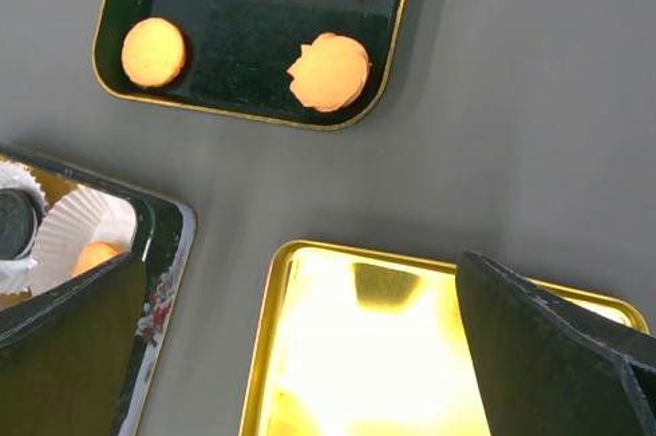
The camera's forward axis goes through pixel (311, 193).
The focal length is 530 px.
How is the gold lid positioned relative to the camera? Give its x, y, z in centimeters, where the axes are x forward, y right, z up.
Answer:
25.8, 5.3, -9.1
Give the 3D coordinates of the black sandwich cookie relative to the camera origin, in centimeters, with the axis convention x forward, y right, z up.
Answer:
33.0, -19.3, -1.9
